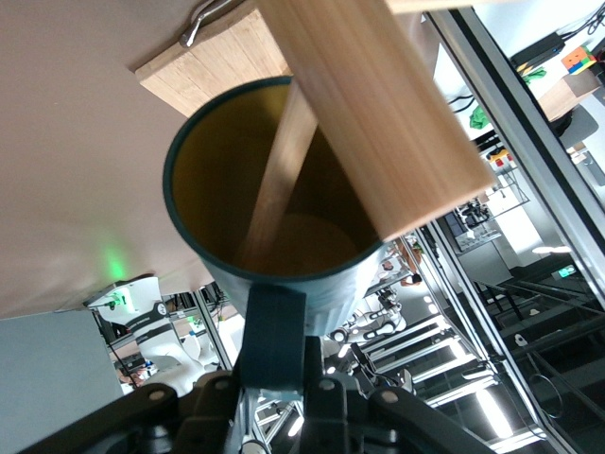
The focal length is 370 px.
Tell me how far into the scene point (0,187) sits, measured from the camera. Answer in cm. It's about 46 cm away.
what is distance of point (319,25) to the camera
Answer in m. 0.07 m from the camera.
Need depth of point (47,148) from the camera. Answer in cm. Around 43 cm.
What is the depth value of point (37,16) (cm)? It's roughly 29 cm from the lens.
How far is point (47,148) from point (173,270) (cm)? The distance is about 87 cm.
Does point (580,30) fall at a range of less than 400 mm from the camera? No.
